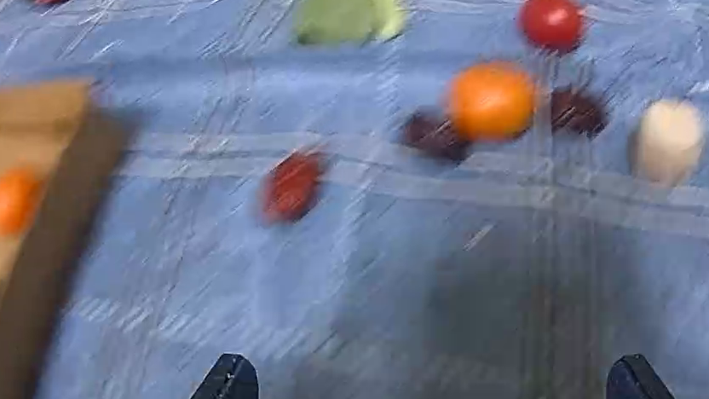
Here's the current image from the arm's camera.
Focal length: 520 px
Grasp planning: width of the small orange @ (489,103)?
3.4 cm.
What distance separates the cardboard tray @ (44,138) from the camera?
21.7 cm.
